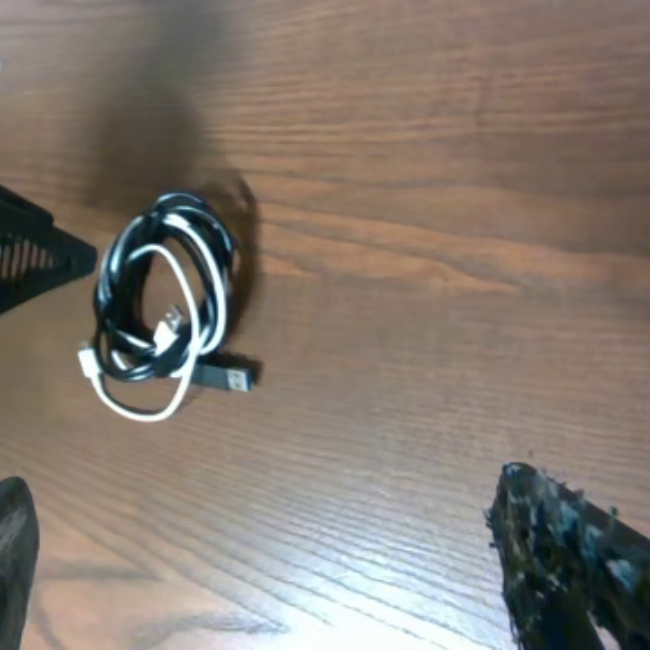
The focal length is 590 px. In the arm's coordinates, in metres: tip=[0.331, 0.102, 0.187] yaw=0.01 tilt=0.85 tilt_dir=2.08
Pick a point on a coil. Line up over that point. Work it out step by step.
Coil: at (156, 315)
Spot straight below the gripper: (464, 515)
Offset right in the image ~ -0.173 m
Offset up in the image ~ 0.117 m
Image right, in the arm's axes = (cos(yaw), sin(yaw)) = (cos(0.01), sin(0.01)) = (1.000, 0.010)
Image up, in the arm's axes = (-sin(yaw), cos(yaw)) = (-0.010, 1.000)
Move = offset right * image right + offset up * image up = -0.173 * (1.000, 0.010) + 0.117 * (-0.010, 1.000) = (-0.174, 0.115) m
New position = tip + move = (0.331, 0.102) + (-0.174, 0.115) = (0.157, 0.217) m
Distance to move = sqrt((-0.174)**2 + 0.115**2) = 0.209 m
Lined up already (within 0.02 m)? 0.209 >= 0.02, so no
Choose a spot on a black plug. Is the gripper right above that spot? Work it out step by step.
Black plug: at (241, 376)
Spot straight below the gripper: (464, 515)
Offset right in the image ~ -0.106 m
Offset up in the image ~ 0.070 m
Image right, in the arm's axes = (cos(yaw), sin(yaw)) = (cos(0.01), sin(0.01)) = (1.000, 0.010)
Image up, in the arm's axes = (-sin(yaw), cos(yaw)) = (-0.010, 1.000)
Move = offset right * image right + offset up * image up = -0.106 * (1.000, 0.010) + 0.070 * (-0.010, 1.000) = (-0.107, 0.069) m
New position = tip + move = (0.331, 0.102) + (-0.107, 0.069) = (0.224, 0.171) m
Distance to move = sqrt((-0.107)**2 + 0.069**2) = 0.127 m
Lined up (within 0.02 m)? 0.127 >= 0.02, so no
